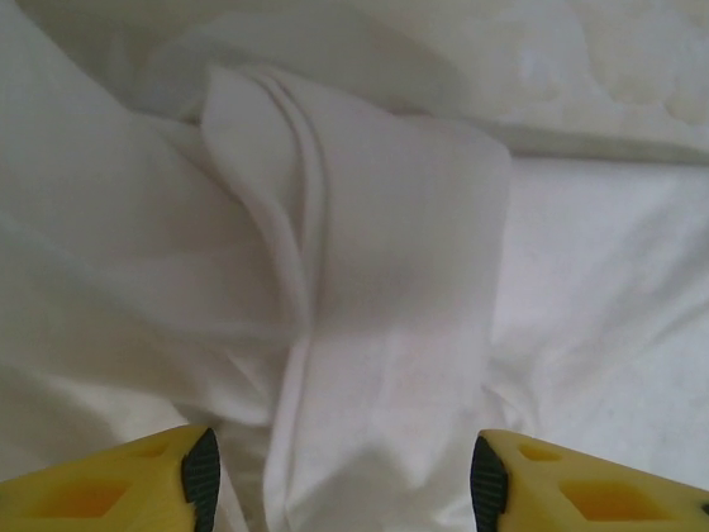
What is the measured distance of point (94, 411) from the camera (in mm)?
109

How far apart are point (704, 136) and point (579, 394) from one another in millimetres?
95

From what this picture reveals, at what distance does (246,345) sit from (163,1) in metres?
0.070

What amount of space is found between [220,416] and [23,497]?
49mm

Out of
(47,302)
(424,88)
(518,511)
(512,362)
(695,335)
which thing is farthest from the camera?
(695,335)

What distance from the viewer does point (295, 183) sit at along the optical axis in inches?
3.87

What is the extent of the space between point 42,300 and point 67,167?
0.084 ft

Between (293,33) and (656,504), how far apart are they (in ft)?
0.340

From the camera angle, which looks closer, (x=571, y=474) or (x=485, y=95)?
(x=571, y=474)

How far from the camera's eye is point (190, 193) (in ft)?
0.338

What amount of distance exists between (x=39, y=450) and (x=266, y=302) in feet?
0.210

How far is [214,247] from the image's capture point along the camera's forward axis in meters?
0.105

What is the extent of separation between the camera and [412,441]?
4.93 inches

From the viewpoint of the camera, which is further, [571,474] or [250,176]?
[250,176]

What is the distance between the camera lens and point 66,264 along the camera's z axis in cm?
9.1

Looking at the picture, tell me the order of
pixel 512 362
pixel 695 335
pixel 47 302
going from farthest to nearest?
pixel 695 335 > pixel 512 362 > pixel 47 302

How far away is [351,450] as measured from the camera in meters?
0.117

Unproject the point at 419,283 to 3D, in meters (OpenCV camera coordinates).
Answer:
(0.014, 0.004, 0.111)

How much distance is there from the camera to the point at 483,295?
122 millimetres

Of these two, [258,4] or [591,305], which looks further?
[591,305]

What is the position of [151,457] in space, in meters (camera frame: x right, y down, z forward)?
(-0.032, 0.030, 0.077)

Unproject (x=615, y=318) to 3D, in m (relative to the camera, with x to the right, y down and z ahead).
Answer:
(0.090, 0.018, 0.173)

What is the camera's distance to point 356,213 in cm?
10.2
